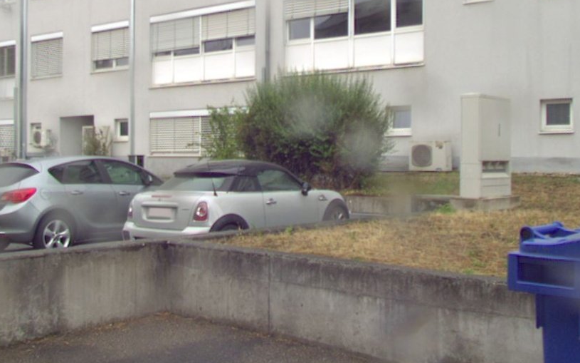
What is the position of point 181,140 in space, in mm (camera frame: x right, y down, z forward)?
(-3459, -1242, 22288)

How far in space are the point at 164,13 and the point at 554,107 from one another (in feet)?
39.8

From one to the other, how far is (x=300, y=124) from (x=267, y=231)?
6450mm

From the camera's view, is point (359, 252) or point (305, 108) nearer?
point (359, 252)

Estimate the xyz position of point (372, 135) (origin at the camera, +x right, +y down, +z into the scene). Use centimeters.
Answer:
(160, -89, 1416)

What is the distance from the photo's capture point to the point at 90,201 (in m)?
10.6

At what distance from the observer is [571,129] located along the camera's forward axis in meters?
16.3

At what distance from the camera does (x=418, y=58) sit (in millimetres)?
18097

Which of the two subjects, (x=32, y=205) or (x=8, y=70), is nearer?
(x=32, y=205)

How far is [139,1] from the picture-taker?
23048mm

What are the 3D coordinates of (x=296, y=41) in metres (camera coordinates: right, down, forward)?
(0.17, -4.18, 21.69)

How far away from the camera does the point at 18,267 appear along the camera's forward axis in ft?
31.6

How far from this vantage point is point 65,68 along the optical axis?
25109mm

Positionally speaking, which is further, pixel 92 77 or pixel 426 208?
pixel 92 77

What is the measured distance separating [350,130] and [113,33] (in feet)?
42.1

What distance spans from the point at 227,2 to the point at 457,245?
1592 cm

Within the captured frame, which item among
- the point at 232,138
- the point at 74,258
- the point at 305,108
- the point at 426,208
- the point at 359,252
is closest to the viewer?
the point at 359,252

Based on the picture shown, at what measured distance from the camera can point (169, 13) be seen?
73.3ft

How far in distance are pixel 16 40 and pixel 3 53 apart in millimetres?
1104

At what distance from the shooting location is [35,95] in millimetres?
26083

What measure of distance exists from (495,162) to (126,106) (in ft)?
49.9

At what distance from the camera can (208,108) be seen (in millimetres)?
18806

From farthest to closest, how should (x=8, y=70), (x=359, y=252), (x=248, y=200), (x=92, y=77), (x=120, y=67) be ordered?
(x=8, y=70), (x=120, y=67), (x=92, y=77), (x=248, y=200), (x=359, y=252)
